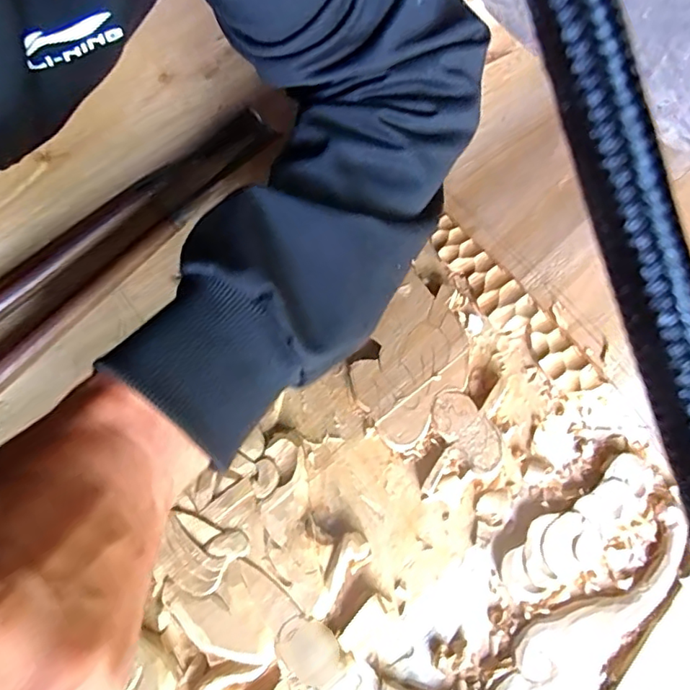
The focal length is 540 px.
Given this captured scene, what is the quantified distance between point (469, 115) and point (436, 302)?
10.8cm

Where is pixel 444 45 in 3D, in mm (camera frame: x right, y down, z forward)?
(49, -148, 256)

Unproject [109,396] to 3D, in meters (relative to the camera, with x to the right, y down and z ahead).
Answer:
(-0.090, 0.020, 0.210)

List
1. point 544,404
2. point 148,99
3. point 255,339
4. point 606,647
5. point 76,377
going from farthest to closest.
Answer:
point 148,99 → point 76,377 → point 544,404 → point 606,647 → point 255,339

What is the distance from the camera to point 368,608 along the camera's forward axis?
0.27m

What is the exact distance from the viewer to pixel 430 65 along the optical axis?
0.838ft

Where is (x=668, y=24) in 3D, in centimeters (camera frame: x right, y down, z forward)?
(67.4, -66.6, 105.7)

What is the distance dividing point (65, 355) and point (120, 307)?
0.154ft

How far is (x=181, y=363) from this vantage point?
0.717 ft

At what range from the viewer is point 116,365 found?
0.21 meters

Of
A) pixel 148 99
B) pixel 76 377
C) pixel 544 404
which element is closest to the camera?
pixel 544 404

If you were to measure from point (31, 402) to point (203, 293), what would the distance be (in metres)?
0.20

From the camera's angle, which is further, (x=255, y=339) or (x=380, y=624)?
(x=380, y=624)

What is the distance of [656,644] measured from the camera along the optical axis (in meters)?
0.26

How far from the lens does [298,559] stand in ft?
0.92

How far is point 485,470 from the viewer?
0.28 meters

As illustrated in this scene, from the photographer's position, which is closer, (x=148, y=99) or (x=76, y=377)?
(x=76, y=377)

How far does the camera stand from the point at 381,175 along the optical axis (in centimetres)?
26.2

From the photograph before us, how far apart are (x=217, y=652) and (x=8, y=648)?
14.8cm

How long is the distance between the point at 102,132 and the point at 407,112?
0.25 metres

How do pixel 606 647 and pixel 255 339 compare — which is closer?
pixel 255 339

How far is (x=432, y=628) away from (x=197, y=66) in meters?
0.41

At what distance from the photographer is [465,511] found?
284 mm
